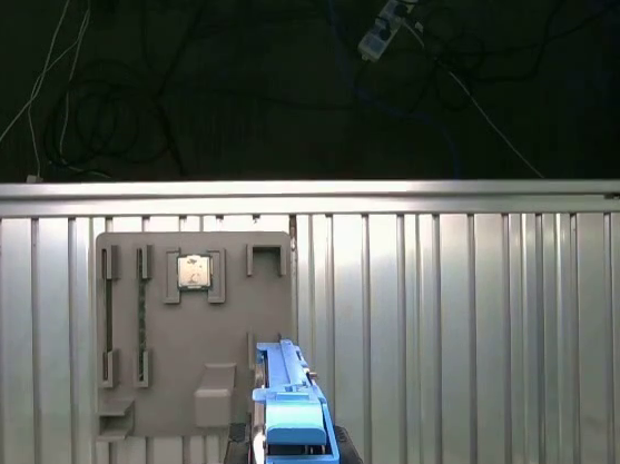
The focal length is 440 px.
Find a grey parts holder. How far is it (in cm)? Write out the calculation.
Pixel: (190, 299)
Opposite edges: (193, 233), (195, 434)
Size in the image = sqrt((195 - 193)**2 + (434 - 233)**2) = 201 px
True size ~ 21.6 cm
Distance = focal length * true size / size in the image = 440 * 21.6 / 201 = 47.3 cm
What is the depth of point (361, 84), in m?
1.341
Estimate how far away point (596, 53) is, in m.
1.371
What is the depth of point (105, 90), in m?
1.325
